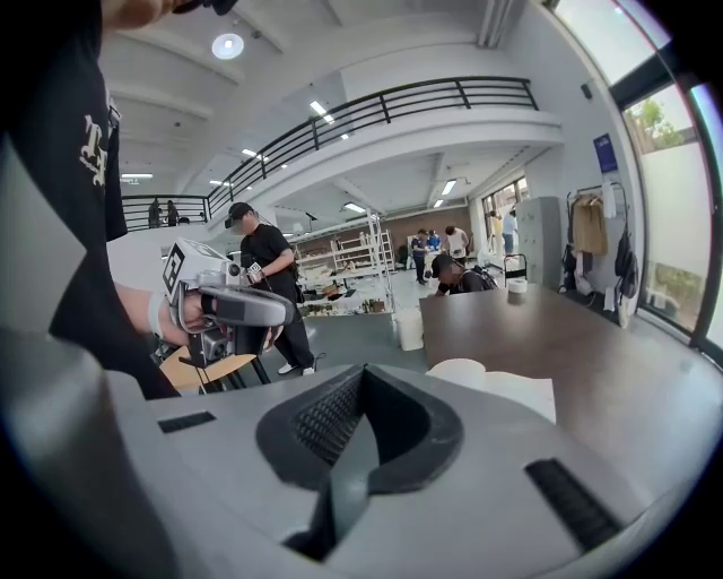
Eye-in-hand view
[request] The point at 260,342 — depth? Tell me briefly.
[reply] The camera is 0.6ft from the point at 260,342.
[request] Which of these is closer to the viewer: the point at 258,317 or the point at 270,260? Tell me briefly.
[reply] It looks like the point at 258,317 is nearer.
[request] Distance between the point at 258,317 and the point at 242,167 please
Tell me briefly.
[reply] Around 16.4ft, point to point.
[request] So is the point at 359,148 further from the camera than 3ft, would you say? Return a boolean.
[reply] true
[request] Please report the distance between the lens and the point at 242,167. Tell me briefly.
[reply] Roughly 10.2ft.
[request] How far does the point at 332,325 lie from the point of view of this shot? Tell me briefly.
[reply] 9.5ft from the camera.
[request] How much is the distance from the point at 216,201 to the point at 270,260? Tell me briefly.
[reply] The distance is about 16.1ft.
